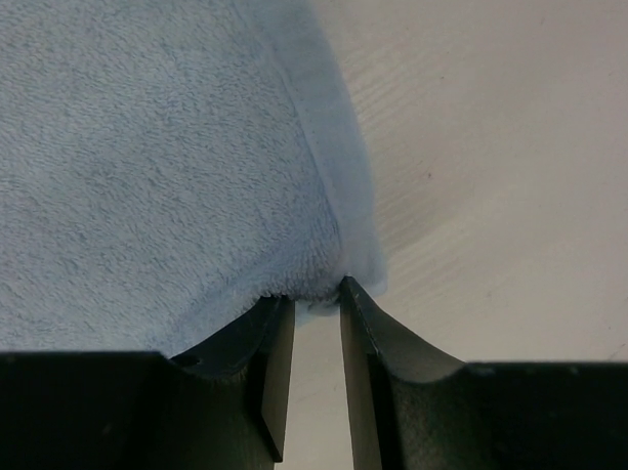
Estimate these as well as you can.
which one is more distant the point at <235, 23> or the point at <25, 284>
Tell me briefly.
The point at <25, 284> is the farther one.
Depth of the point at <170, 216> from the viewer? Tell me briefly.
129mm from the camera.
In three-dimensional space, how far apart are the point at <452, 327> and the point at <170, 216>? Tell me briefly.
131mm or so.
distance from camera to the point at <599, 346>? Tell me briefly.
It's about 217mm away.
camera distance: the point at <345, 282> less than the point at <452, 327>? (Y/N)
Y
Estimate depth: the point at <156, 410>. Tell me briefly.
Roughly 38mm from the viewpoint.
What's the distance between the point at <599, 346> and the point at <345, 282>? Tell me briefly.
Roughly 173mm.
